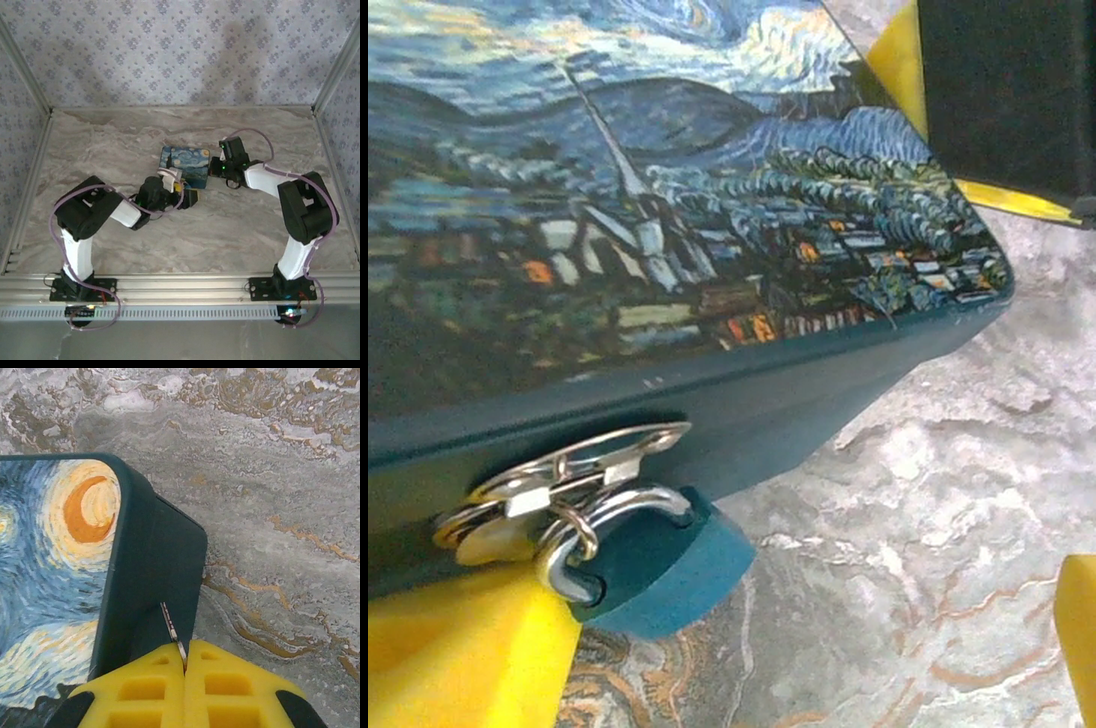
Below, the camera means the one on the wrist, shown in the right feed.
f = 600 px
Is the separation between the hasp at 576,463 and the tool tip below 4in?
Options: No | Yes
Yes
